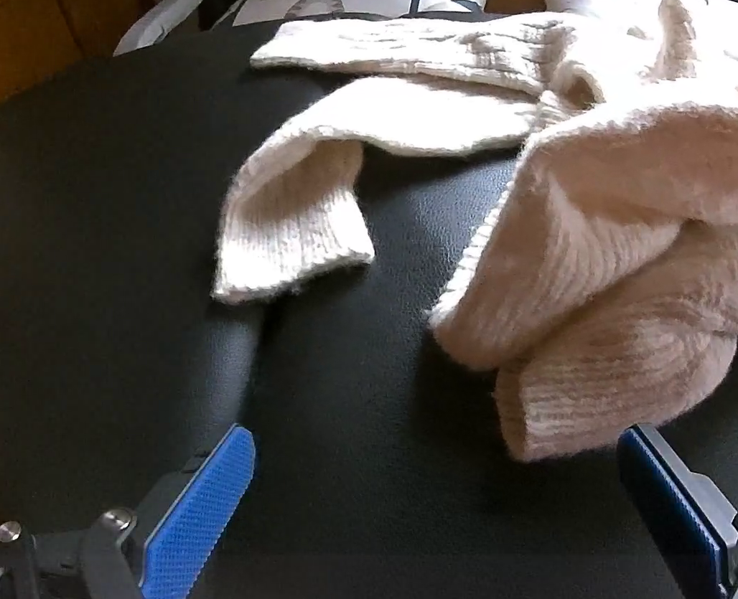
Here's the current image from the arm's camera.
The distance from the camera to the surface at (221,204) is 10.5 inches.
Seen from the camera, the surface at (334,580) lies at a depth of 5.9 inches.
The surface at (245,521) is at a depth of 6.6 inches.
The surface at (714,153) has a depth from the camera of 4.2 inches.
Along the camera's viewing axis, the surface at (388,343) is 7.8 inches out.
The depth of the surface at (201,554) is 3.3 inches.
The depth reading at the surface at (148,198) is 11.3 inches.
